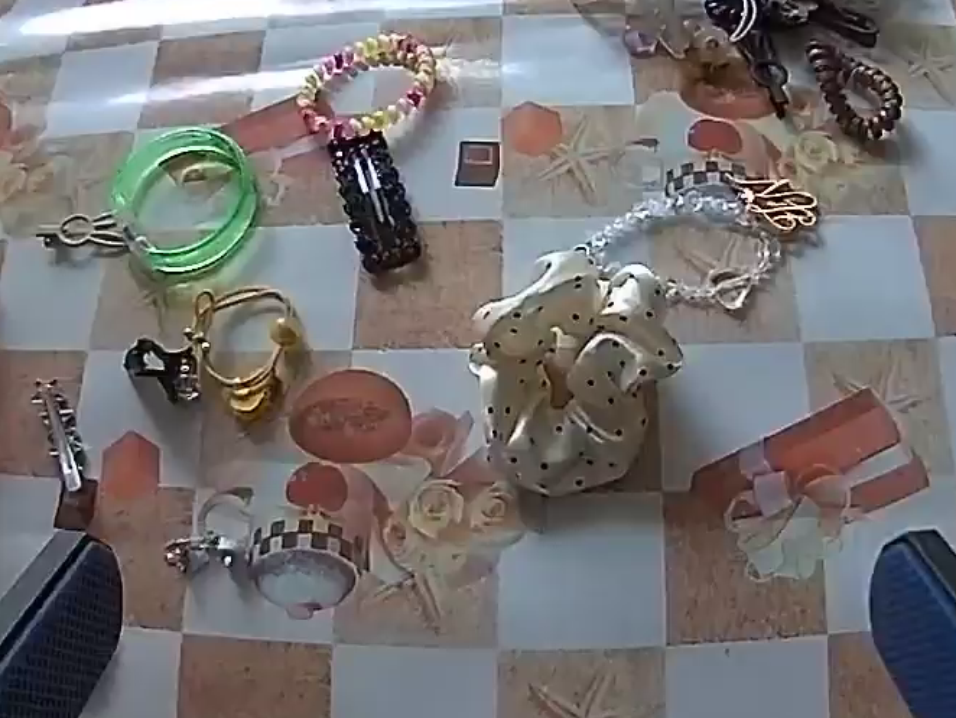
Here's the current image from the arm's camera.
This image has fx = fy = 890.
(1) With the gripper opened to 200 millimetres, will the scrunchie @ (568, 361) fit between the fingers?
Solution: yes
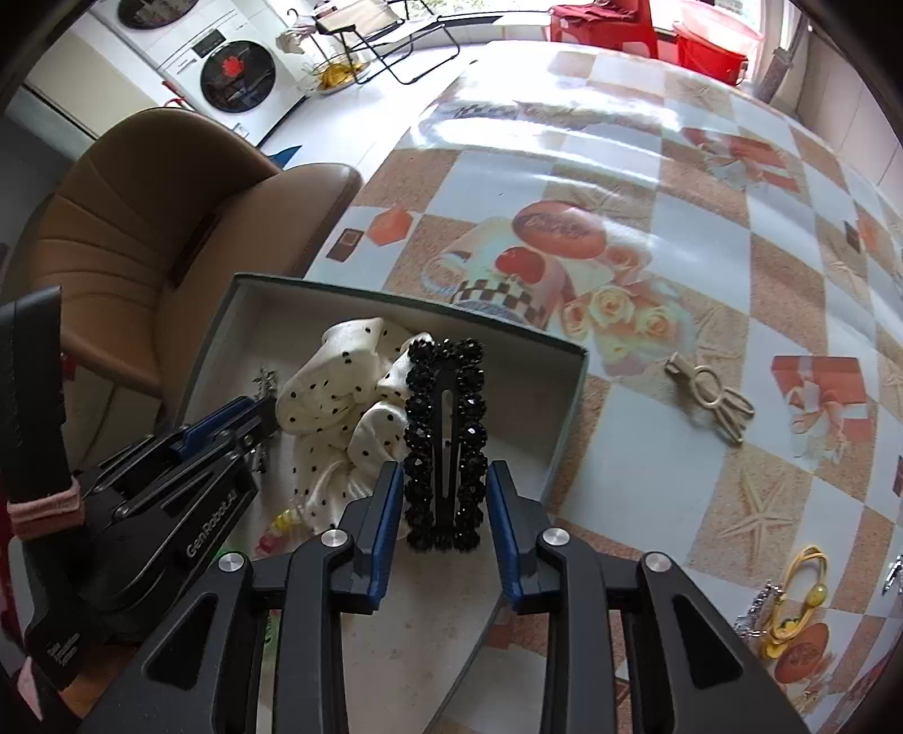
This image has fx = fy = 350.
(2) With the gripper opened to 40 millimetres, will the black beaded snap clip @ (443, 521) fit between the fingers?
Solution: yes
